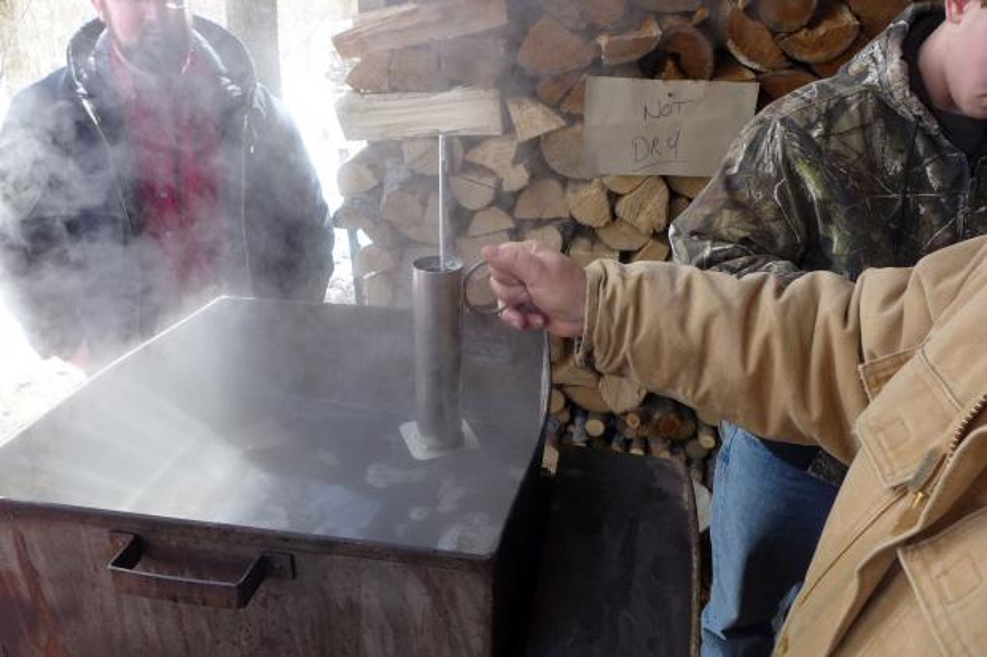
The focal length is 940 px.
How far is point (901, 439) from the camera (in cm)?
88.6
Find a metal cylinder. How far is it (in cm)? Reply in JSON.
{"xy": [438, 349], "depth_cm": 126.1}
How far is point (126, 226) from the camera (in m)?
1.900
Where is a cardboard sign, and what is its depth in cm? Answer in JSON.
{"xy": [663, 124], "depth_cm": 194.8}
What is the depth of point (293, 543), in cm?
95.4
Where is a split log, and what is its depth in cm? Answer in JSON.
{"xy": [419, 115], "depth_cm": 200.0}
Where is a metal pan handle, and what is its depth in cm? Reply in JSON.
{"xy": [188, 584], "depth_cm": 93.6}
